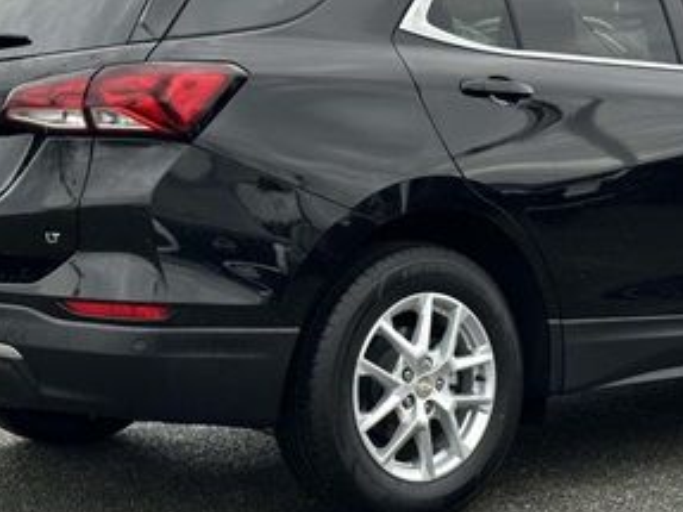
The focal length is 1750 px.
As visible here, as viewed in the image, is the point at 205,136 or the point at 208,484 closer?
the point at 205,136

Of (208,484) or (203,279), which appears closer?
(203,279)

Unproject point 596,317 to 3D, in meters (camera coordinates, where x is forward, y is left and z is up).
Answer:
(4.93, -0.72, -0.18)

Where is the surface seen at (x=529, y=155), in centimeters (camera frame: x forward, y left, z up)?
(475, -51, 27)

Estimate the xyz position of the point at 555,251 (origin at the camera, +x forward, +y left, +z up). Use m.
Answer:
(4.81, -0.59, 0.01)

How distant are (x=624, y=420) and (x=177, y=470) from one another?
161 cm

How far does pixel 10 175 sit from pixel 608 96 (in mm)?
1690

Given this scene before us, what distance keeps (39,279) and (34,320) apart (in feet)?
0.33

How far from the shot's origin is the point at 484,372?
186 inches

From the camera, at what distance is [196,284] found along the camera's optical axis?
4287 mm

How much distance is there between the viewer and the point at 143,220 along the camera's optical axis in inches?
167

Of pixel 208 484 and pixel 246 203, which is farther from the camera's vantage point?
pixel 208 484

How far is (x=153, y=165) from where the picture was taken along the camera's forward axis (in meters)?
4.24

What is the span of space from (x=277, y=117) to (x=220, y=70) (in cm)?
18

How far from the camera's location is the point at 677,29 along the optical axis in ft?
17.2

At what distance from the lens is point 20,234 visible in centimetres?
437

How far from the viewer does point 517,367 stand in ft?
15.6

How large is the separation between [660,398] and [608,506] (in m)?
1.58

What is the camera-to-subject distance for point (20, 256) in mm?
4384

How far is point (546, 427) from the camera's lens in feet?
19.6

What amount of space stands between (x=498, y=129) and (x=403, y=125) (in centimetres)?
32
